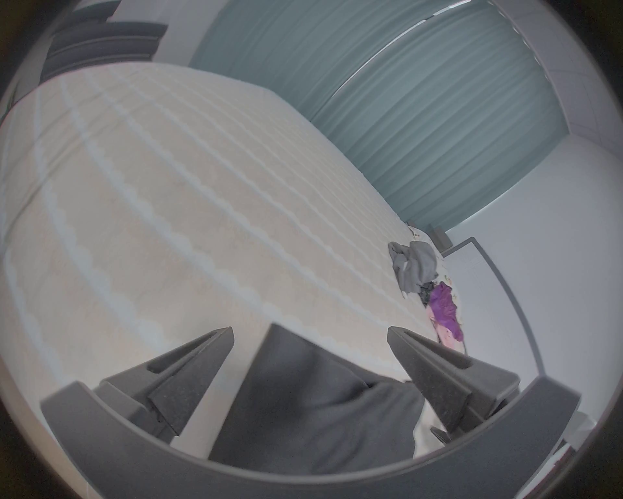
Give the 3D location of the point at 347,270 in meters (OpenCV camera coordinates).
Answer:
(0.067, 0.037, 0.305)

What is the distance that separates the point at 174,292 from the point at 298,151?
0.493 meters

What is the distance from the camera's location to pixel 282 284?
195mm

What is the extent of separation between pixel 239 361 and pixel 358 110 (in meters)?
1.624

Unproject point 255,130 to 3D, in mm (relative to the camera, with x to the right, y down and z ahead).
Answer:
(-139, -298, 356)

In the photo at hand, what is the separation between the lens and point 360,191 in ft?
2.364

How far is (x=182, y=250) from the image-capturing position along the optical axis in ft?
0.446

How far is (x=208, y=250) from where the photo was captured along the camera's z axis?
15.5cm

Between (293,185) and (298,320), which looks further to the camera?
(293,185)

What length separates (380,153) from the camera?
1.262 meters

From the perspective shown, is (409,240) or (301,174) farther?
(409,240)

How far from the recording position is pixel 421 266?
0.444 meters

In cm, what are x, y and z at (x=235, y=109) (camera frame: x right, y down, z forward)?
(-20.9, -38.8, 35.5)

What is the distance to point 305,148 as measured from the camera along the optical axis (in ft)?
1.733

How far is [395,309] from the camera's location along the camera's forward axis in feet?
1.172

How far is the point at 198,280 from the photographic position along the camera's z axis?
13.4cm

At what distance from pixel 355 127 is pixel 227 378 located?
1619 millimetres

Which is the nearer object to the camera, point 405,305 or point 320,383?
point 320,383

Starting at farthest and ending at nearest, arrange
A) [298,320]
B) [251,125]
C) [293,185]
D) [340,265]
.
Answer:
[251,125], [293,185], [340,265], [298,320]

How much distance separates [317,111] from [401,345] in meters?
1.640

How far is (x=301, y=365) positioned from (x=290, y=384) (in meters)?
0.021

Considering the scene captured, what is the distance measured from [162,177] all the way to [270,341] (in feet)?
0.719

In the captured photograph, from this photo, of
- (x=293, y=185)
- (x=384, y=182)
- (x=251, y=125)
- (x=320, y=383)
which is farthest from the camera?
(x=384, y=182)
